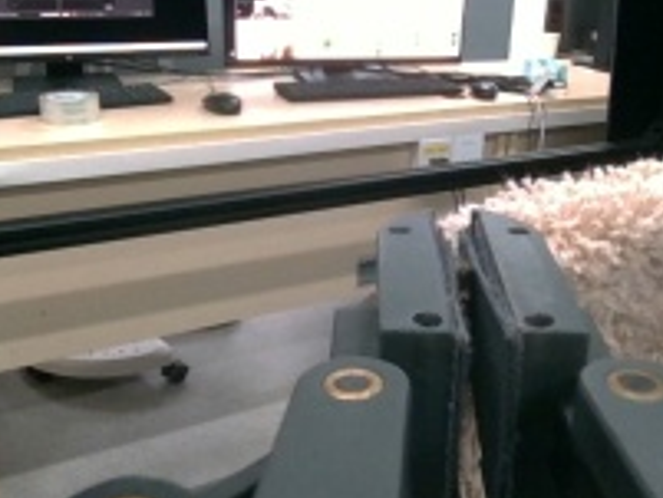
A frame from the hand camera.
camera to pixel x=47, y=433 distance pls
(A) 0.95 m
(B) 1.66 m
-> (B)
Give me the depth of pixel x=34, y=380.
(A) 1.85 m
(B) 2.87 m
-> (A)
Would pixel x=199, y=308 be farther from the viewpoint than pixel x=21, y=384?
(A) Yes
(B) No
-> (B)
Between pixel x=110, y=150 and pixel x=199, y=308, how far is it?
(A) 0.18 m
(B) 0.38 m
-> (B)
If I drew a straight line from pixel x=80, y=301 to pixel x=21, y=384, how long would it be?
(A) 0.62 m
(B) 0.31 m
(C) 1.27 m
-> (A)
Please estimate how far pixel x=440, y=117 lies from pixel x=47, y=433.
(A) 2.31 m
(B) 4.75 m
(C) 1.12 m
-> (C)
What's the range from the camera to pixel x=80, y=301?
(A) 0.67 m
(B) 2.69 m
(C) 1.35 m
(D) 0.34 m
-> (C)
